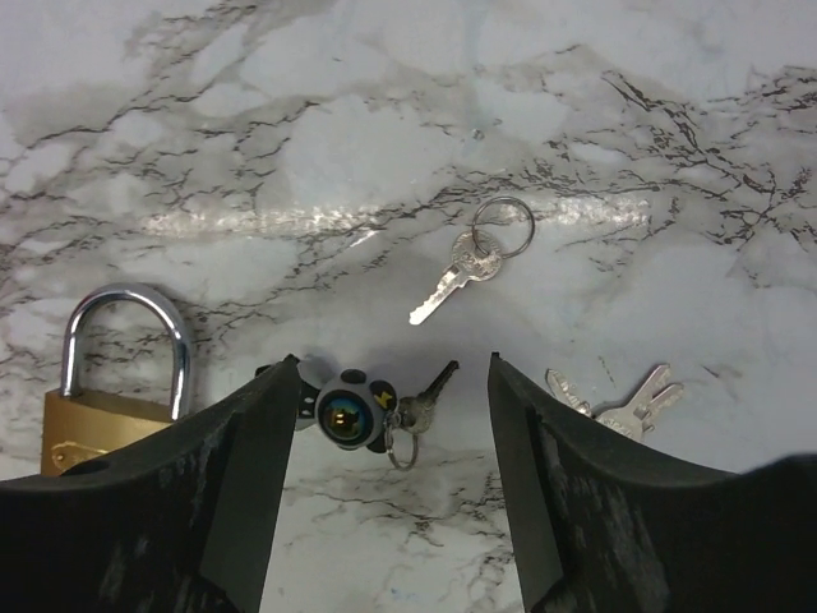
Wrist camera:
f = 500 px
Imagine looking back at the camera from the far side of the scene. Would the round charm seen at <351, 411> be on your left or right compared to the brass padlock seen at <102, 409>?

Left

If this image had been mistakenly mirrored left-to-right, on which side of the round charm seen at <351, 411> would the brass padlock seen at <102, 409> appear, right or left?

Right

